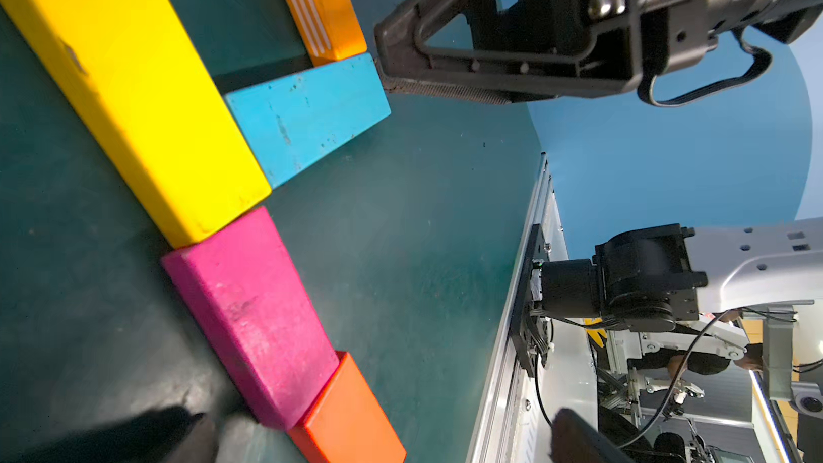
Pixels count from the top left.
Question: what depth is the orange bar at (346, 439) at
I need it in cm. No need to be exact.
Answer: 12 centimetres

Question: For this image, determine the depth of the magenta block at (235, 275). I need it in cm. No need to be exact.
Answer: 9 centimetres

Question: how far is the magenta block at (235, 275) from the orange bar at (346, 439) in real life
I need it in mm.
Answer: 70 millimetres

